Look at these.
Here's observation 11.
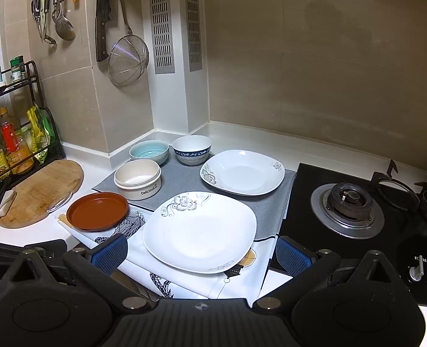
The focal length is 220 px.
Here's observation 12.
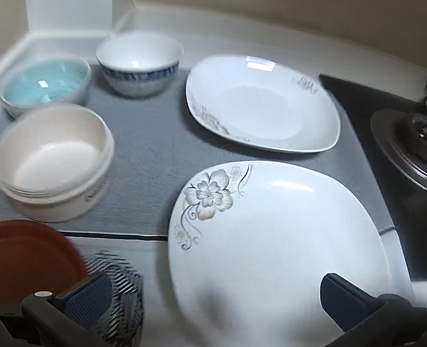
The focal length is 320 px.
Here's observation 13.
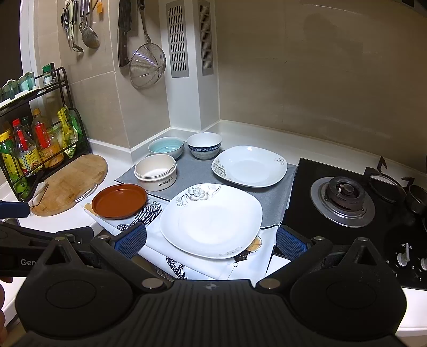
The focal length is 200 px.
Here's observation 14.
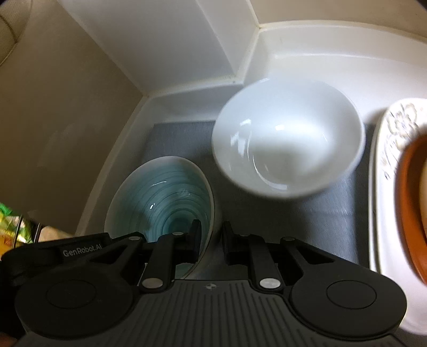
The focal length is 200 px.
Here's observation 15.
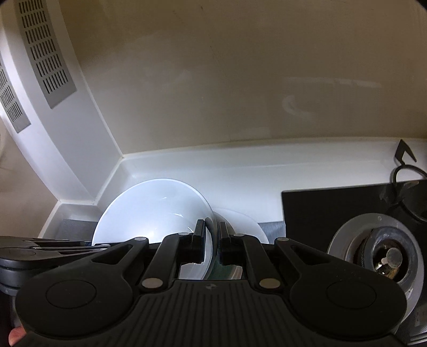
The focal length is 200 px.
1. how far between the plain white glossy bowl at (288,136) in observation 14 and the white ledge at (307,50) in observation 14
0.192 metres
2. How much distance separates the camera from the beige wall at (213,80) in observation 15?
0.320 metres
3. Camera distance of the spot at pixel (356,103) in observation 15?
0.297 metres
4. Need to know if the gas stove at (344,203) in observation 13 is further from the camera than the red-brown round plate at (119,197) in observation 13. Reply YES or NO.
NO
